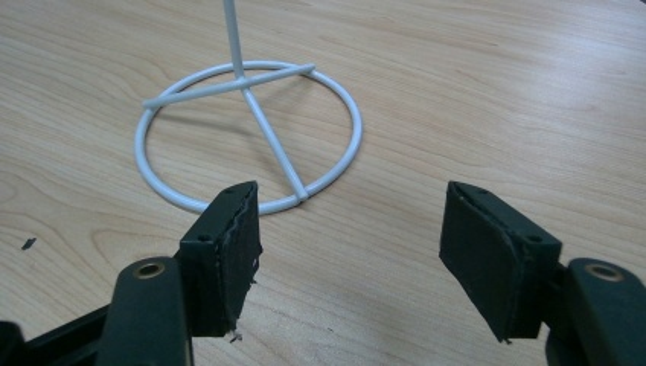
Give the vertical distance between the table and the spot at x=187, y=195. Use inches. 0.0
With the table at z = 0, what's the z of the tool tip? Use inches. 1.9
